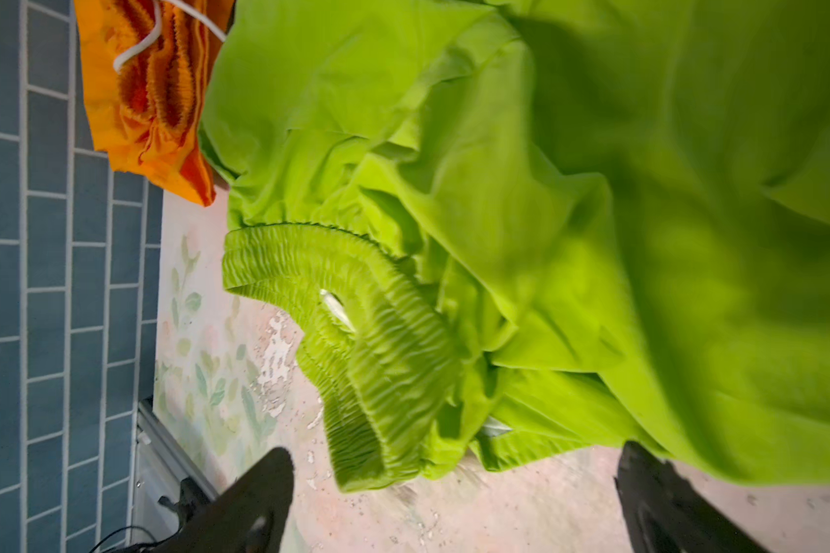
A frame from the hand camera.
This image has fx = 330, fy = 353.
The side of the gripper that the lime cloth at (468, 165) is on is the right.
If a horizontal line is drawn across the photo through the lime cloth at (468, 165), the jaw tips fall below it.
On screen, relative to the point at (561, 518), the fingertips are higher.
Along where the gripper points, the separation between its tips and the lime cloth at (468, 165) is 8 cm.
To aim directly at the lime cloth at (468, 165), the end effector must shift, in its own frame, up.
